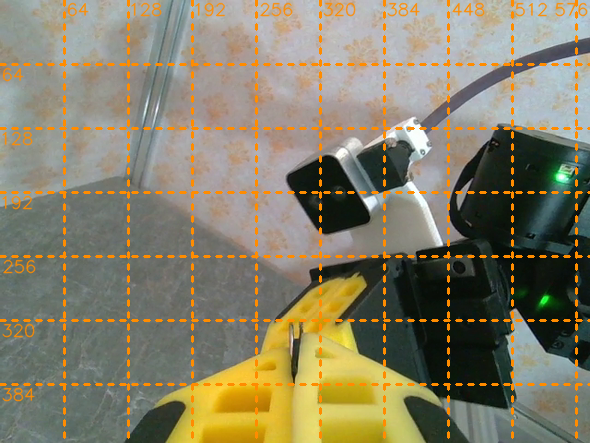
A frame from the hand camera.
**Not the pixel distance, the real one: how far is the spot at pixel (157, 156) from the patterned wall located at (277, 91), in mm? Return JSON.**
{"value_mm": 305}

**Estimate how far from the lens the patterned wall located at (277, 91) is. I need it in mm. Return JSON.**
{"value_mm": 638}

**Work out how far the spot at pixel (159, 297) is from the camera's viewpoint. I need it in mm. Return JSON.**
{"value_mm": 527}

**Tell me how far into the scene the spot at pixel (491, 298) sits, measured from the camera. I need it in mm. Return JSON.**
{"value_mm": 152}

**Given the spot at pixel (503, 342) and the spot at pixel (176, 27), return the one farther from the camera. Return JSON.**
{"value": "spot at pixel (176, 27)"}

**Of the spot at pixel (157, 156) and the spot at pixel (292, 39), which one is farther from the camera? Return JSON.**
{"value": "spot at pixel (157, 156)"}

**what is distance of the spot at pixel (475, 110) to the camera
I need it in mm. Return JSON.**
{"value_mm": 540}

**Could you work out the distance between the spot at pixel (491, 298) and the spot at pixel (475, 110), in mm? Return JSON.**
{"value_mm": 477}

